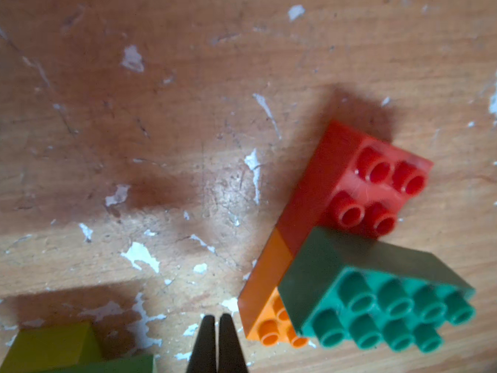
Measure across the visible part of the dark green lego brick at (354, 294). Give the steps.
Physical size: about 6.8 cm
Edge pixels: (283, 277), (467, 321)
Size in pixels = sqrt((467 - 283)^2 + (321 - 277)^2) = 189 px
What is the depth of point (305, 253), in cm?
9.0
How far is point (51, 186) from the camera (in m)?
0.086
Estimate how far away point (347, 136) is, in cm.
8.4
